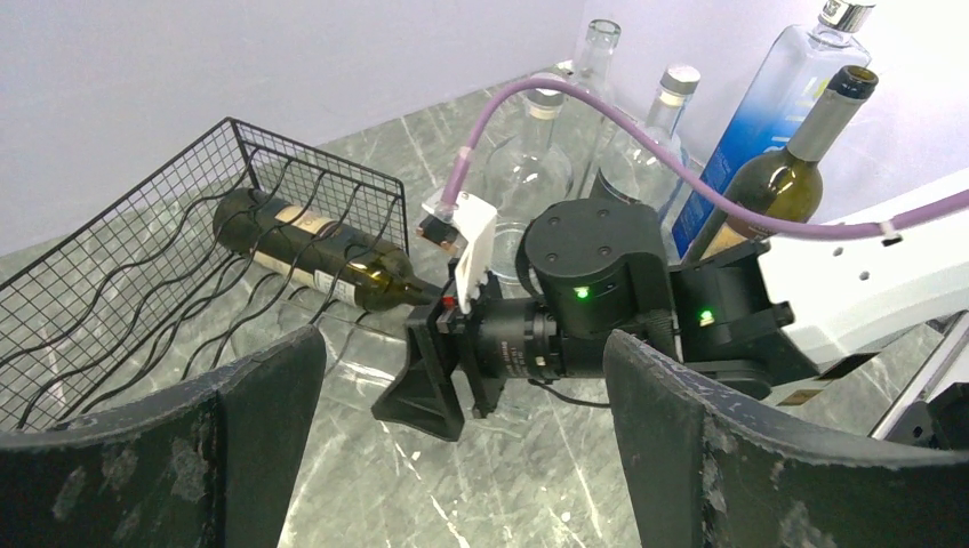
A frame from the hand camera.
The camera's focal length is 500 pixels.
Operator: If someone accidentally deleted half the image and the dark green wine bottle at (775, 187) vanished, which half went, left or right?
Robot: Right.
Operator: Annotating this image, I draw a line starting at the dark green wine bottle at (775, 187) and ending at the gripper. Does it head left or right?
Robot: Left.
